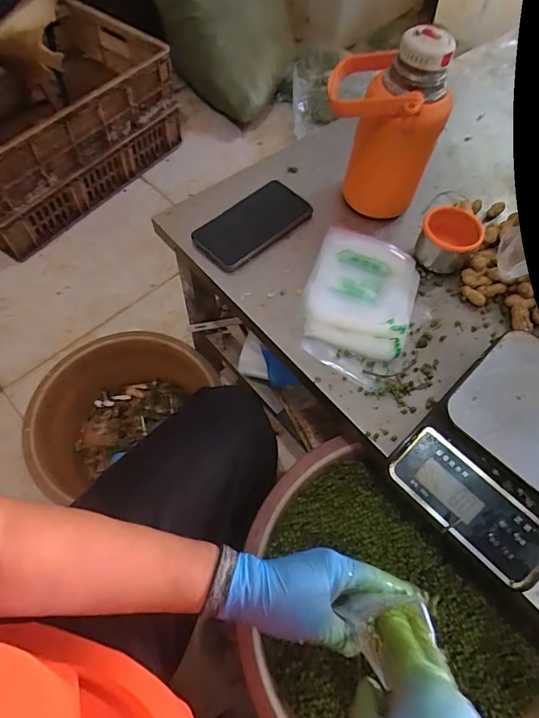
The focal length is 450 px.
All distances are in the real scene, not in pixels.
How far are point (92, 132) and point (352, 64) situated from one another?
83.1 cm

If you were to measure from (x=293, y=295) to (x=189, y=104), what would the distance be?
4.639ft

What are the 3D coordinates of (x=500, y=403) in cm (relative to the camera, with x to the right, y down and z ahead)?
(21.8, 4.2, 42.3)

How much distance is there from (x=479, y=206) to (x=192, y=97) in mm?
1377

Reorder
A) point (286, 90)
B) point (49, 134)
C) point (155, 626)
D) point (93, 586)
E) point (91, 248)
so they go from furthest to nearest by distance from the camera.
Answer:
1. point (286, 90)
2. point (91, 248)
3. point (49, 134)
4. point (155, 626)
5. point (93, 586)

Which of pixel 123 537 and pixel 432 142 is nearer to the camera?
pixel 123 537

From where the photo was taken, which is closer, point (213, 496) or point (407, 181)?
point (213, 496)

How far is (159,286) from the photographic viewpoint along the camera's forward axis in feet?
3.637

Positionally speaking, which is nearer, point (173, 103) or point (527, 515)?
point (527, 515)

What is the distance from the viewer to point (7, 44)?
0.921 metres

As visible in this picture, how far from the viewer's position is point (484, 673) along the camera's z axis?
1.597 feet

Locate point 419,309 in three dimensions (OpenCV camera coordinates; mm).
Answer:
(181, -60, 539)

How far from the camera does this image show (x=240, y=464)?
1.476 feet

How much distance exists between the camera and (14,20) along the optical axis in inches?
35.39

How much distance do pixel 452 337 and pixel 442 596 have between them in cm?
28.4

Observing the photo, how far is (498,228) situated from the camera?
0.584 meters

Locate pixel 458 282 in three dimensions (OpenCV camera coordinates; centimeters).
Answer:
(23.8, -9.7, 56.6)

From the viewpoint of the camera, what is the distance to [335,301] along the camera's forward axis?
51.4 cm

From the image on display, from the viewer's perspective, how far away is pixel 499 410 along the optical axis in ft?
1.380

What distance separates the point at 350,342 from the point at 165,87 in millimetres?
1189

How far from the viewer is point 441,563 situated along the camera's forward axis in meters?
0.482

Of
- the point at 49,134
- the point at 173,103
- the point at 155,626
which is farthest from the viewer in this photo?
the point at 173,103

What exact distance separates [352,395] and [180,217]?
318mm
